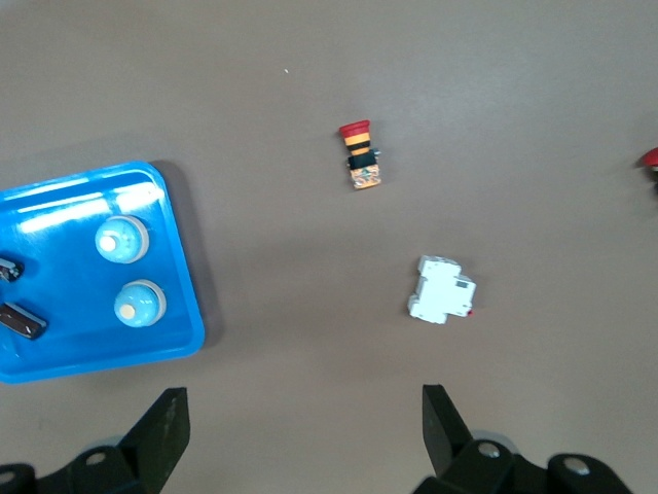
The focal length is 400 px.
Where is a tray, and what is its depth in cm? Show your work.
Position in the image: (51, 218)
Edge pixels: (73, 175), (104, 368)
Size in the image = sqrt((104 - 73)^2 + (368 - 175)^2) = 195 px
True size: about 26.5 cm
Distance from the camera = focal length * true size / size in the image = 400 * 26.5 / 195 = 54.4 cm
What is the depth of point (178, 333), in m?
0.561
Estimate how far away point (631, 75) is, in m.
0.454
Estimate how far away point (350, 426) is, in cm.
57.2
